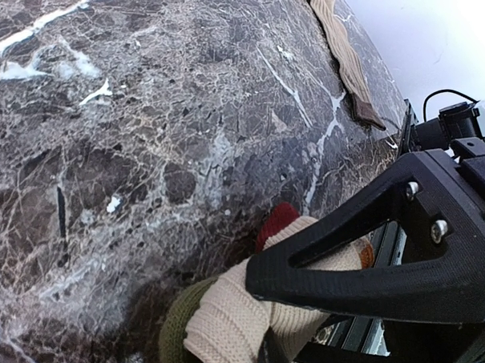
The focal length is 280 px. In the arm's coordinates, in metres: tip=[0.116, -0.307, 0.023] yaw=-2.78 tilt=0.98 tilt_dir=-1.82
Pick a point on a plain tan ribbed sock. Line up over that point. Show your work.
Plain tan ribbed sock: pixel (225, 330)
Going straight down, the gripper lands at: (242, 339)
Error right in the picture ≈ -0.020 m
Error up in the picture ≈ 0.007 m
Picture right, in the arm's axes = (cos(yaw), sin(yaw)) = (cos(-2.78), sin(-2.78)) = (-0.935, -0.354)
Picture up, in the arm's axes = (-sin(yaw), cos(yaw)) = (0.354, -0.935)
Move = error right × picture right + error up × picture up = -0.020 × (-0.935, -0.354) + 0.007 × (0.354, -0.935) = (0.021, 0.001) m
New position = tip + move = (0.116, -0.307) + (0.021, 0.001) = (0.137, -0.306) m
Length of the move = √(0.021² + 0.001²) = 0.021 m
Lined up already (within 0.02 m)? 0.021 ≥ 0.02, so no
